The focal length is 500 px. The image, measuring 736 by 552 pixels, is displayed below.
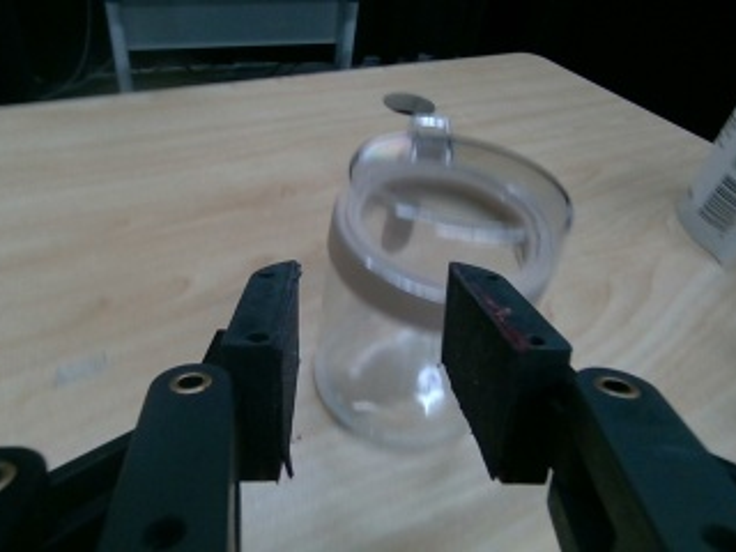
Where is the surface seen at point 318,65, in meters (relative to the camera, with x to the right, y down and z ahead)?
(-0.174, -0.731, 1.723)

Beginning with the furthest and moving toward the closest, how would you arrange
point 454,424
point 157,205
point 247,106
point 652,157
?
point 652,157, point 247,106, point 157,205, point 454,424

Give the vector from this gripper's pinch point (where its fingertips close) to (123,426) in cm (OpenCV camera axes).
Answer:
(-10.2, 5.5, 8.6)

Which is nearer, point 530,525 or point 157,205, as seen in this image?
point 530,525

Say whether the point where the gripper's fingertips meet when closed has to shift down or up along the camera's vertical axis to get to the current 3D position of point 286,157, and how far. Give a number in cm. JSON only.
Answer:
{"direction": "up", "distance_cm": 9.7}

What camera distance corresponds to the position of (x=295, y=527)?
7.25 inches

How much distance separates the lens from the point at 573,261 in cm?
33.4

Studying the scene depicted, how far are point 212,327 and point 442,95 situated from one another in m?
0.357

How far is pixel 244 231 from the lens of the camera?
303 mm

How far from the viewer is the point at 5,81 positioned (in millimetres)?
1282

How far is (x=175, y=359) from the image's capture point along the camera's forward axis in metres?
0.228

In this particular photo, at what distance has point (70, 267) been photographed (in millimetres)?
258

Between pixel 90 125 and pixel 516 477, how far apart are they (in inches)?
15.59

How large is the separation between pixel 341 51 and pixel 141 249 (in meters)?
1.607

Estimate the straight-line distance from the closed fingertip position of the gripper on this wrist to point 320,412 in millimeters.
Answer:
122

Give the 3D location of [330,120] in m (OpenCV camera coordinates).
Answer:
(-0.033, -0.133, 0.425)

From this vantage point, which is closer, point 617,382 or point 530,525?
point 617,382

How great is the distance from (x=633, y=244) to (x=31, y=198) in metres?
0.397

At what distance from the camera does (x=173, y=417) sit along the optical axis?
0.196 feet

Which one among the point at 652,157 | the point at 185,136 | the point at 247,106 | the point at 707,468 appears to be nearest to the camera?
the point at 707,468

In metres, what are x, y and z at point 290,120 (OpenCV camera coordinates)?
(-0.065, -0.130, 0.415)

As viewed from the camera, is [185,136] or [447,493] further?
[185,136]

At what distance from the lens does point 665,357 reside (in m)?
0.282

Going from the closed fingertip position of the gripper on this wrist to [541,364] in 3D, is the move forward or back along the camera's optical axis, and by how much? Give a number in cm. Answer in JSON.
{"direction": "back", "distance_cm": 3.9}

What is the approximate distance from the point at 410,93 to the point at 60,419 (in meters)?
0.415

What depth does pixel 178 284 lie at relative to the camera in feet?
0.859
